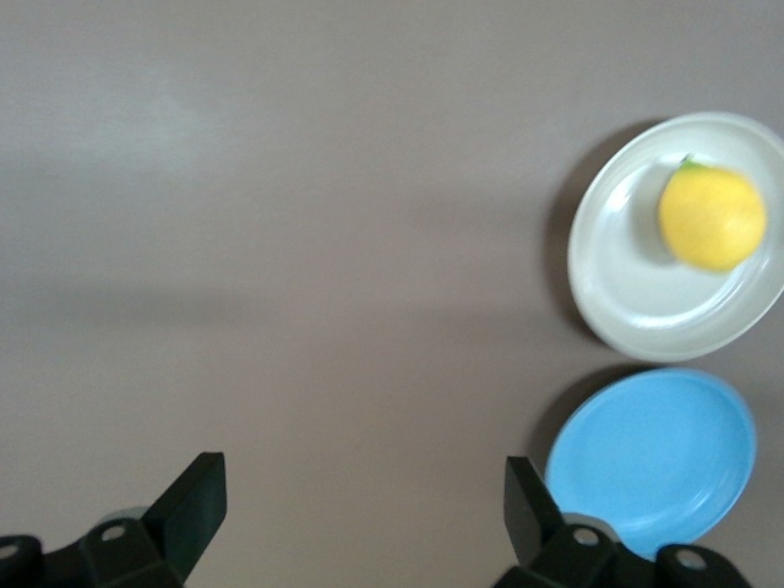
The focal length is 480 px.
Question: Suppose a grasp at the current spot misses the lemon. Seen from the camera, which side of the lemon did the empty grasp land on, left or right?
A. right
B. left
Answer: B.

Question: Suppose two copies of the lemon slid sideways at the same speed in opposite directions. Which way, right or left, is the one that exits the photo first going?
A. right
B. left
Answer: A.

